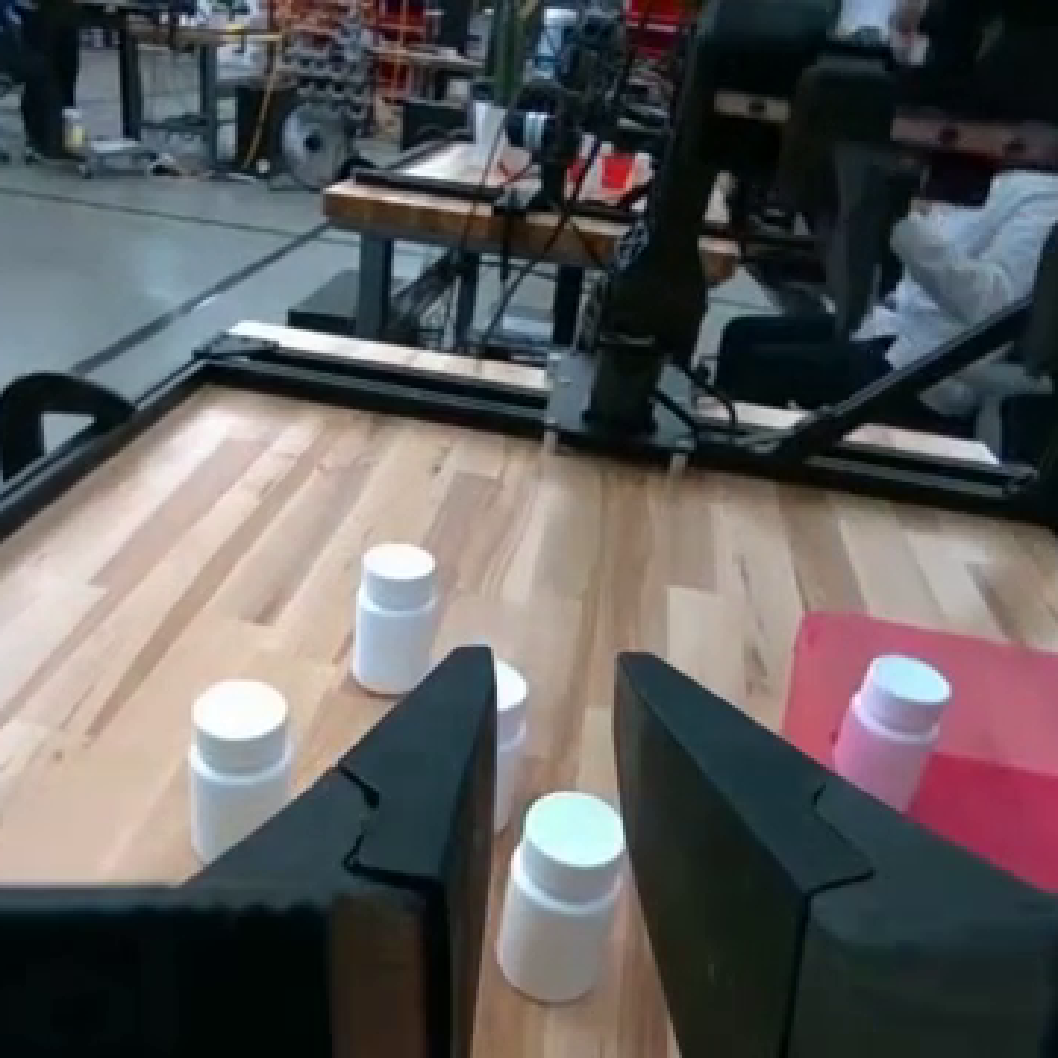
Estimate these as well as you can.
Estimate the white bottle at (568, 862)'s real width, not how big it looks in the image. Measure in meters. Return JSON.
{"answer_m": 0.037}
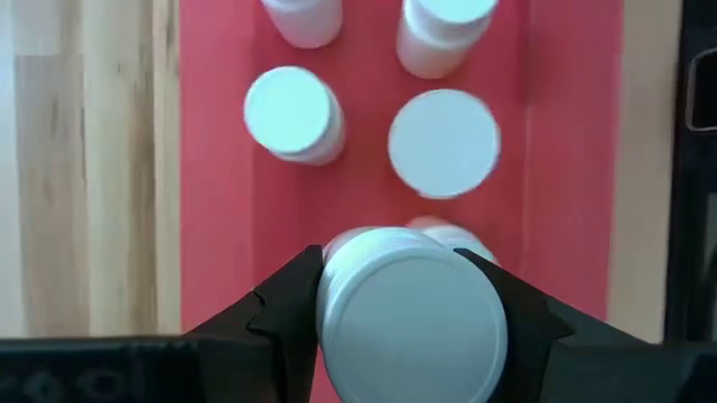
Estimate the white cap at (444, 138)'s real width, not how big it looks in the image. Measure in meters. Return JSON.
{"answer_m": 0.046}
